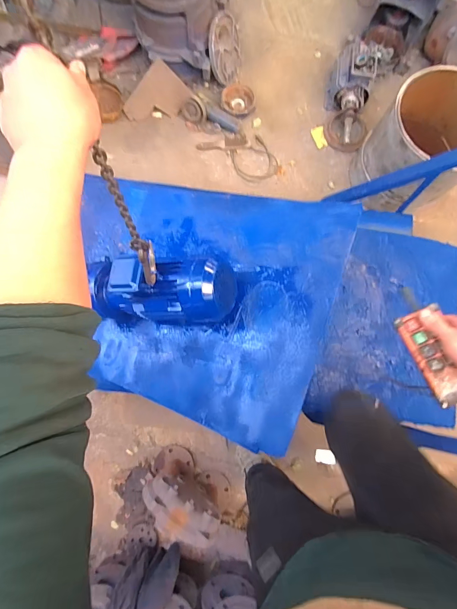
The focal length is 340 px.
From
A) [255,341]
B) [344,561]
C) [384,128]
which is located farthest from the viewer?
[384,128]

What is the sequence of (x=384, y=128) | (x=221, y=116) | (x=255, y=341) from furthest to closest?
(x=221, y=116), (x=384, y=128), (x=255, y=341)

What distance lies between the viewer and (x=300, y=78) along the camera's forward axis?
5.416 feet

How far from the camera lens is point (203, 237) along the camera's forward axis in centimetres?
116.3

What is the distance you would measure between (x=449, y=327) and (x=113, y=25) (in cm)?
206.4

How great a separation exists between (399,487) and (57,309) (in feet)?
2.164

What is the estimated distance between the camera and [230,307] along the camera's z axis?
1021 mm

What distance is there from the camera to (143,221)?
130.4cm

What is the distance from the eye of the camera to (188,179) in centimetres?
158.1

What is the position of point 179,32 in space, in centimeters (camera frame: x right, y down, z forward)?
(-20.0, -110.8, 139.0)

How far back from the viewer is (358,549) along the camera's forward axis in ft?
1.572

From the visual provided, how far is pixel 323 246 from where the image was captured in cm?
94.4

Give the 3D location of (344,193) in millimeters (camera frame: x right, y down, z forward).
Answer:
(428, -407, 1254)

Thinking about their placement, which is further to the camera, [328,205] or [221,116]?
[221,116]

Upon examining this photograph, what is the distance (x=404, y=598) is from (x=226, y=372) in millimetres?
617

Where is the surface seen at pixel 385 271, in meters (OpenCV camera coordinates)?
(0.589, -0.124, 1.284)

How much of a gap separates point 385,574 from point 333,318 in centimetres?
85.4

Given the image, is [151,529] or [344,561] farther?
[151,529]

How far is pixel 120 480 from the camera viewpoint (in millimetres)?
1324

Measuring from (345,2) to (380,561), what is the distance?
245.3cm

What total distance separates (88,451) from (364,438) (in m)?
1.082

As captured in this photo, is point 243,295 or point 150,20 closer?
point 243,295

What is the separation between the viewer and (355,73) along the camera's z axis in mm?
1467
